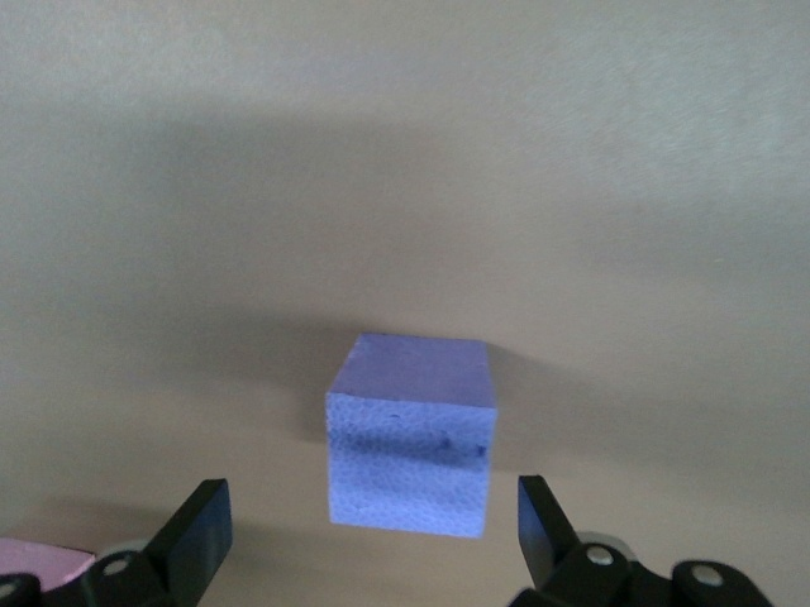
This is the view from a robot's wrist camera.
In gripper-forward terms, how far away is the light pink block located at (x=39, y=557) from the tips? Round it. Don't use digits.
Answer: twelve centimetres
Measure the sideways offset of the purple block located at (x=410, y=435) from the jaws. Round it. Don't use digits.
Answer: one centimetre to the right
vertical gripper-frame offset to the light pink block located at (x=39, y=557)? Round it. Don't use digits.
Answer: ten centimetres down
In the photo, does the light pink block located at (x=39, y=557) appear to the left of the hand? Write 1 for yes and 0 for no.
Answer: 1
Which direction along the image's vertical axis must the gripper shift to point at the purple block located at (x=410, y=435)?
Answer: up
